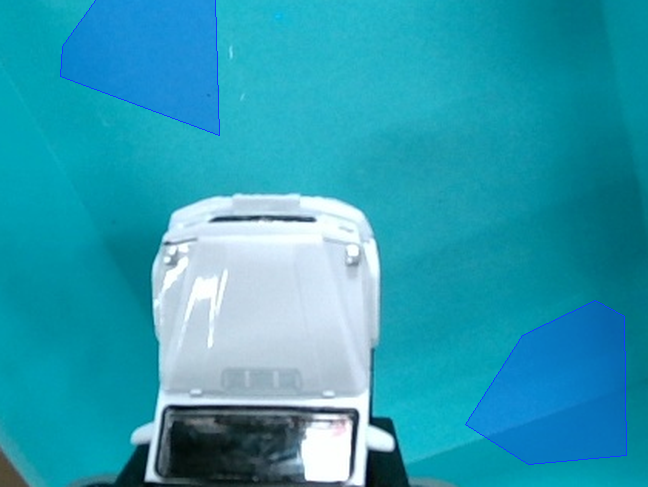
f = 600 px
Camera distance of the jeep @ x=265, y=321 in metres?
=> 0.123 meters.
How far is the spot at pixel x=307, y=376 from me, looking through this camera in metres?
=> 0.124 meters.
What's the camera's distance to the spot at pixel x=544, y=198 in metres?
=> 0.260 meters.
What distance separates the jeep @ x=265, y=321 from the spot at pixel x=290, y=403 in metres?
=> 0.018 meters.
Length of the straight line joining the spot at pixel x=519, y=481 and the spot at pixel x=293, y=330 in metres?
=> 0.210 meters.
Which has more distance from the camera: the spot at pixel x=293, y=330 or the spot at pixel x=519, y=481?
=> The spot at pixel x=519, y=481.
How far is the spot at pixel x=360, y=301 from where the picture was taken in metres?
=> 0.124 meters.
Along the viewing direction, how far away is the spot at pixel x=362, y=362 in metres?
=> 0.126 meters.
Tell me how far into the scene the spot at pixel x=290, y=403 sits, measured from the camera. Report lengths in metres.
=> 0.124 meters.
